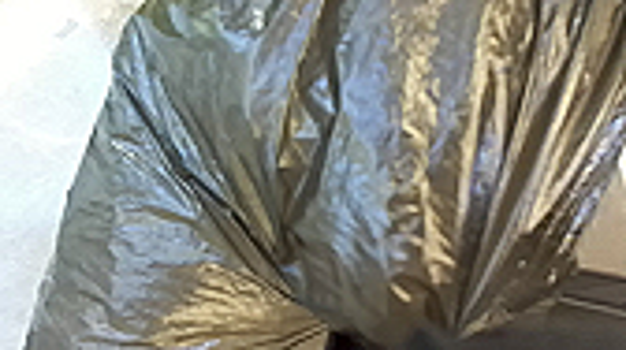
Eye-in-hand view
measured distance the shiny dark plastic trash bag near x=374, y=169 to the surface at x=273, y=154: 0.041 metres
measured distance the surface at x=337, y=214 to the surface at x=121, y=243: 0.088 metres
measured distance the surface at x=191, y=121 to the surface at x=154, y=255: 0.060 metres
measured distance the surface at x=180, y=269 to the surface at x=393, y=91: 0.104 metres
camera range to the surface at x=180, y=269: 0.130 metres
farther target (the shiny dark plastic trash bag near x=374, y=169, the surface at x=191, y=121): the surface at x=191, y=121
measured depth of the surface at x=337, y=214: 0.129 metres
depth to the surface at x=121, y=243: 0.137 metres
